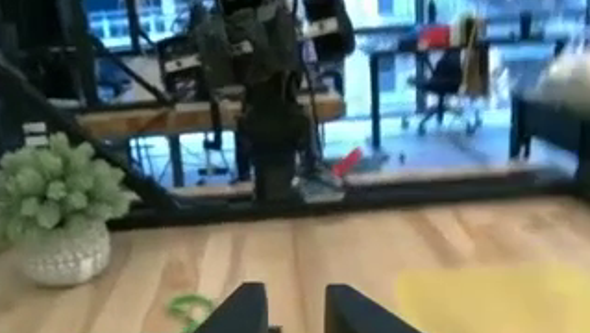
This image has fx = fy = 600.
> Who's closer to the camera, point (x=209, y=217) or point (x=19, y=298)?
point (x=19, y=298)
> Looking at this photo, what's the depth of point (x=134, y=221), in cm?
About 75.8 cm.
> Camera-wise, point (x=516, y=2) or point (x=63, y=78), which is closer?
Closer: point (x=63, y=78)
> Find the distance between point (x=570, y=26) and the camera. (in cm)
Around 454.9 cm.
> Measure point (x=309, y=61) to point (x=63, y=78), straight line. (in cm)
Around 198.1 cm, point to point.
